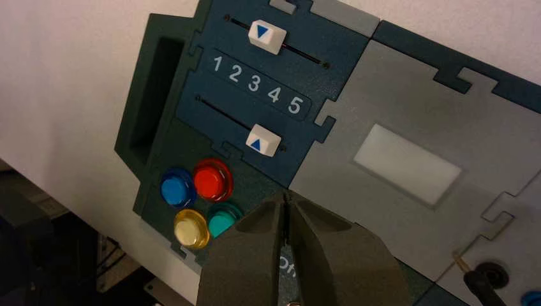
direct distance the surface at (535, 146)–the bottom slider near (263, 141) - 13 cm
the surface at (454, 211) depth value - 14 cm
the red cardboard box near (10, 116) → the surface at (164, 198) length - red cardboard box not found
